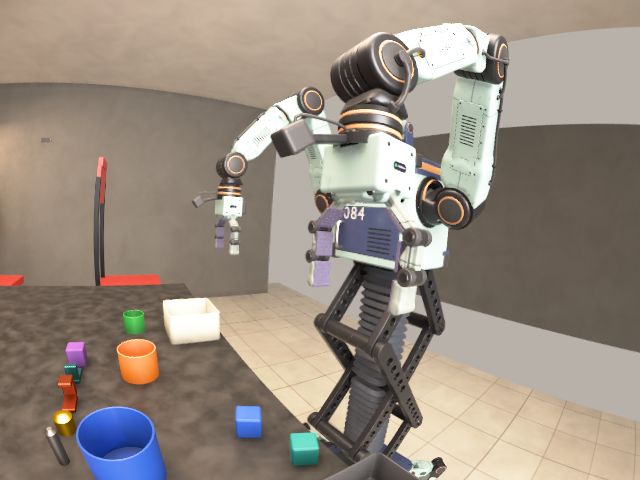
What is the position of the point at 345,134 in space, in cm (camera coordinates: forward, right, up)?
(24.9, 2.3, 9.3)

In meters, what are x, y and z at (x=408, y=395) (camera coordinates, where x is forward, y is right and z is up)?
(0.775, 0.265, -0.466)

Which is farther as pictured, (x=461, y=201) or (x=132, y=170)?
(x=132, y=170)

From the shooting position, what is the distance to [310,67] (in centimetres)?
263.1

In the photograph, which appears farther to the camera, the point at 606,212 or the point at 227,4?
the point at 606,212

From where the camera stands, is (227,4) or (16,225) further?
(16,225)

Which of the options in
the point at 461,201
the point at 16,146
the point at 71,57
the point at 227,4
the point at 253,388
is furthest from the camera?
the point at 16,146

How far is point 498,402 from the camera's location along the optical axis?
165.2 cm

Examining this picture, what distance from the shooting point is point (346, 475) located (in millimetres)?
260

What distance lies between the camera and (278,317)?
3358mm

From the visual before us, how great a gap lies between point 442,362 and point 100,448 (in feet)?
8.771

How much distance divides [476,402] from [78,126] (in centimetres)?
482.1

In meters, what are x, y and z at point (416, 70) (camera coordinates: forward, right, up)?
(0.255, 0.098, 0.172)

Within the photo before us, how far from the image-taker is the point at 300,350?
2546 millimetres

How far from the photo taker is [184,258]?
11.717 ft

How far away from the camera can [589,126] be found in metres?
2.426

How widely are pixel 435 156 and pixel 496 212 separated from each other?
141.6 centimetres

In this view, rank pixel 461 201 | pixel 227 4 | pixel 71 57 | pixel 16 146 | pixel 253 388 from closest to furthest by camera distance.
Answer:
pixel 253 388, pixel 461 201, pixel 227 4, pixel 71 57, pixel 16 146

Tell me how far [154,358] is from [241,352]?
6.869 feet

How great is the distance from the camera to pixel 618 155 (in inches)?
84.61

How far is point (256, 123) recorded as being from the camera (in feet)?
2.510

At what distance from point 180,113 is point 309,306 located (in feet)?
10.089

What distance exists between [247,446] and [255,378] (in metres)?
0.195
